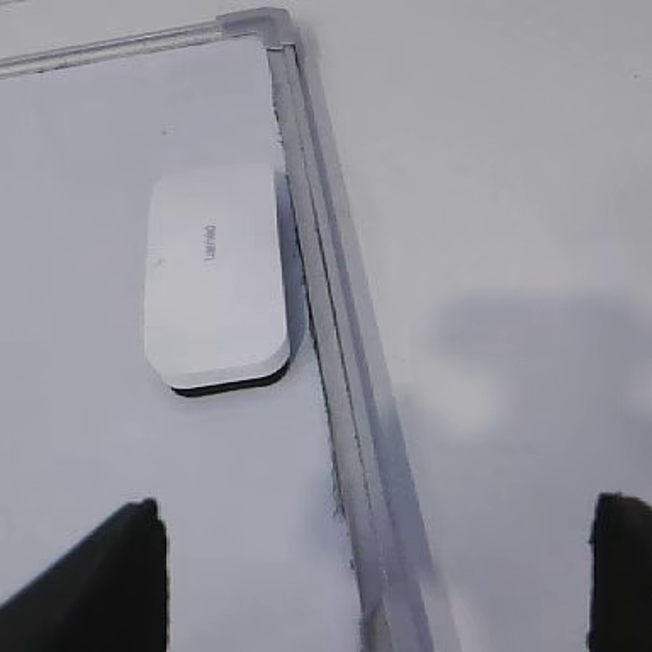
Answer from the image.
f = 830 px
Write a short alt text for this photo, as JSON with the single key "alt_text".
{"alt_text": "A white eraser with a dark underside on a whiteboard, beside the board's grey frame, with dark gripper fingertips at the bottom of the view."}
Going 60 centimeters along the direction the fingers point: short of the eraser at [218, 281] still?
No
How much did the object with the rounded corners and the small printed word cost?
The photo can't show what it cost.
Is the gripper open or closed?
The gripper is open, with its two fingers wide apart.
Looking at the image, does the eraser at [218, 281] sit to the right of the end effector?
No
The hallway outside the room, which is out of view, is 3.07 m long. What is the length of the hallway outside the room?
3.07 m
